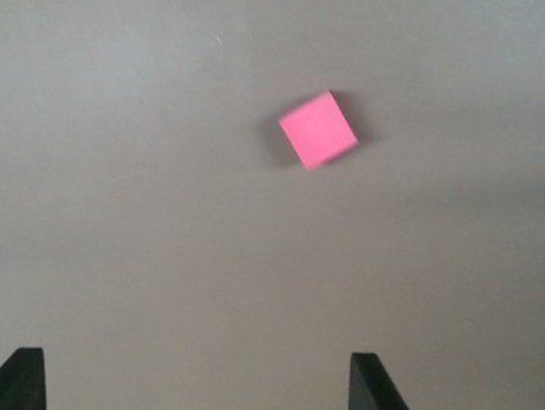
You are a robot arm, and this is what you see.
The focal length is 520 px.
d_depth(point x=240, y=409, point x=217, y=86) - 9.8 centimeters
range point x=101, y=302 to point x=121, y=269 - 5.5 centimeters
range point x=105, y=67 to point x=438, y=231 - 43.0 centimeters
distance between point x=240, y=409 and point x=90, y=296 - 24.5 centimeters
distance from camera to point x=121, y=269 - 65.2 centimeters
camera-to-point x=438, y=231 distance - 60.9 centimeters
